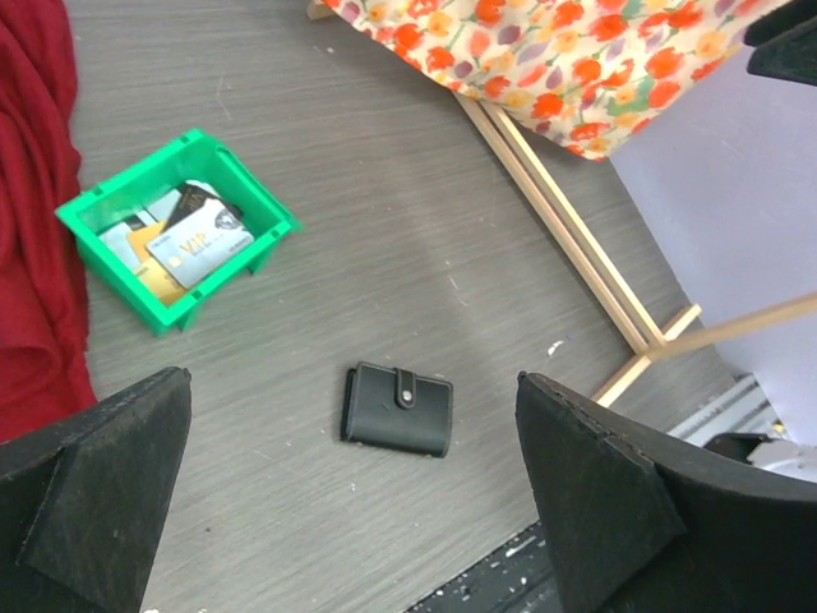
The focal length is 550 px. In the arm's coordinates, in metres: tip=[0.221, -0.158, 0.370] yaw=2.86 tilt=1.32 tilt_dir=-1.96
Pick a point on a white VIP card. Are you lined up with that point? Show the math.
White VIP card: pixel (193, 248)
Going straight down, the gripper lands at: (189, 497)
Offset right in the picture ≈ -0.028 m
Offset up in the picture ≈ 0.211 m
Picture right, in the arm's axes = (cos(yaw), sin(yaw)) = (cos(2.86), sin(2.86)) = (-0.961, 0.278)
Picture up, in the arm's axes = (-sin(yaw), cos(yaw)) = (-0.278, -0.961)
Move = offset right * picture right + offset up * picture up = -0.028 * (-0.961, 0.278) + 0.211 * (-0.278, -0.961) = (-0.032, -0.211) m
Goal = tip + move = (0.221, -0.158) + (-0.032, -0.211) = (0.189, -0.369) m
Length of the move = sqrt((-0.032)^2 + (-0.211)^2) = 0.213 m
Lined up (within 0.02 m)? 0.213 >= 0.02, so no
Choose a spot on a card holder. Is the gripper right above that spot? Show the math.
Card holder: pixel (396, 402)
Going straight down, the gripper lands at: (189, 497)
Offset right in the picture ≈ 0.176 m
Offset up in the picture ≈ 0.092 m
Picture right, in the arm's axes = (cos(yaw), sin(yaw)) = (cos(2.86), sin(2.86)) = (-0.961, 0.278)
Picture up, in the arm's axes = (-sin(yaw), cos(yaw)) = (-0.278, -0.961)
Move = offset right * picture right + offset up * picture up = 0.176 * (-0.961, 0.278) + 0.092 * (-0.278, -0.961) = (-0.195, -0.039) m
Goal = tip + move = (0.221, -0.158) + (-0.195, -0.039) = (0.026, -0.197) m
Length of the move = sqrt((-0.195)^2 + (-0.039)^2) = 0.199 m
Lined up (within 0.02 m)? 0.199 >= 0.02, so no
